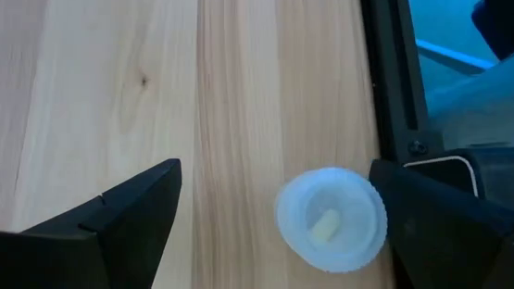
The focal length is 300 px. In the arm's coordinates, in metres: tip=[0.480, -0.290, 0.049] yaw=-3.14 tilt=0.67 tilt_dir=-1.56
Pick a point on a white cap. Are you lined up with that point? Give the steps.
White cap: at (330, 207)
Going straight down, the gripper lands at: (267, 191)
Error right in the picture ≈ 0.016 m
Error up in the picture ≈ -0.011 m
Picture right, in the arm's axes = (cos(yaw), sin(yaw)) = (cos(-3.14), sin(-3.14)) = (-1.000, -0.002)
Picture up, in the arm's axes = (-sin(yaw), cos(yaw)) = (0.002, -1.000)
Move = error right × picture right + error up × picture up = 0.016 × (-1.000, -0.002) + (-0.011) × (0.002, -1.000) = (-0.016, 0.011) m
New position = tip + move = (0.480, -0.290) + (-0.016, 0.011) = (0.464, -0.279) m
Length of the move = √((-0.016)² + 0.011²) = 0.019 m
Lined up (within 0.02 m)? 0.019 < 0.02, so yes
